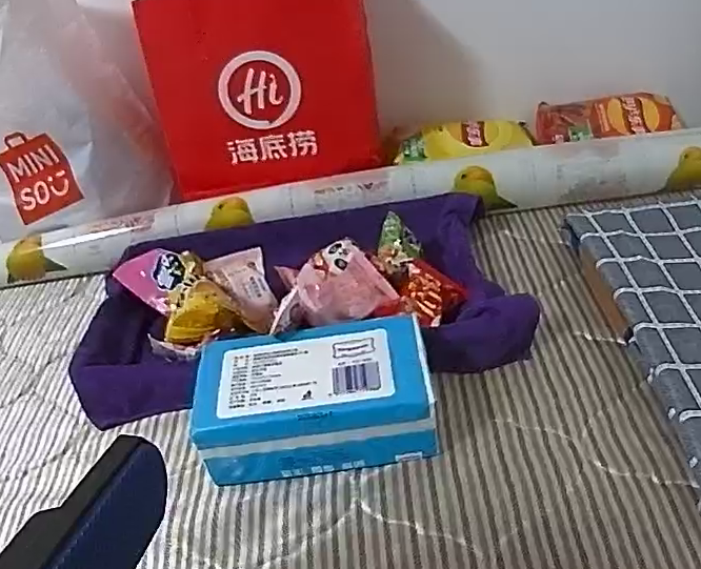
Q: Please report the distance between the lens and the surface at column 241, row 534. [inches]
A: 15.4 inches
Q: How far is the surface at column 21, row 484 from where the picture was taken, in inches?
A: 17.6 inches
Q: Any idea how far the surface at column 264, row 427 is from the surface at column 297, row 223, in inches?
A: 11.5 inches
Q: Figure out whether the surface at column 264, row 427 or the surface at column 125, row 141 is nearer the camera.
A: The surface at column 264, row 427
